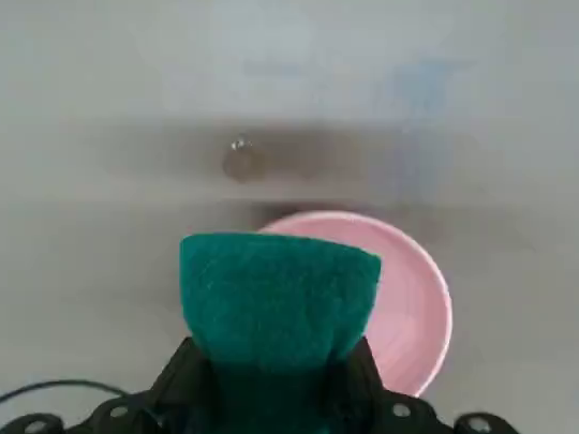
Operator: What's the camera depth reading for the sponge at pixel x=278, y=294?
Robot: ~12.1 centimeters
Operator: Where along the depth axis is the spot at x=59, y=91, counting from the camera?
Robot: ~23.5 centimeters
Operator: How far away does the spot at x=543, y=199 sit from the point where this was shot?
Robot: ~25.2 centimeters
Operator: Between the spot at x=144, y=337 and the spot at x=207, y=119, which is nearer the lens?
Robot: the spot at x=207, y=119
